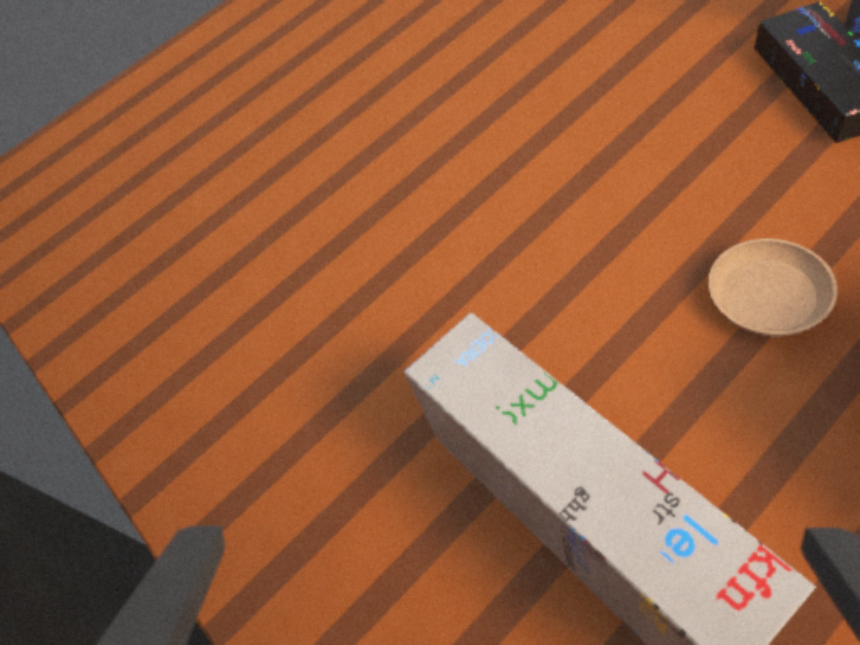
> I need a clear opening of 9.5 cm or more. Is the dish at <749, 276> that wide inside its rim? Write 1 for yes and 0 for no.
0
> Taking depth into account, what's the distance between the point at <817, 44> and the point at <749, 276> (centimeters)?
16.6
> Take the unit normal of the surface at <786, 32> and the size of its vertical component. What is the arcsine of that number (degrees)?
89
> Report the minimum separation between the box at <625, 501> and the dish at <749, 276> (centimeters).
10.3
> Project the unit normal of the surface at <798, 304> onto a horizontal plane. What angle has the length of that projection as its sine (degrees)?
0
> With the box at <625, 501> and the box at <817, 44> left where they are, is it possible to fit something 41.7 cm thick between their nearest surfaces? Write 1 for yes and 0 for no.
0
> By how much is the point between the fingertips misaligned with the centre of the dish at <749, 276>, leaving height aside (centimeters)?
21.2
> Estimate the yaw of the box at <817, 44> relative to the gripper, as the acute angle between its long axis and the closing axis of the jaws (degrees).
77
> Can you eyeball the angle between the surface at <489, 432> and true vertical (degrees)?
90
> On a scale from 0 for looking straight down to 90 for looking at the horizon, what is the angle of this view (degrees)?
35
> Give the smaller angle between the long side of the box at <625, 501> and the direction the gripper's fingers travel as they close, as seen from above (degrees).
48
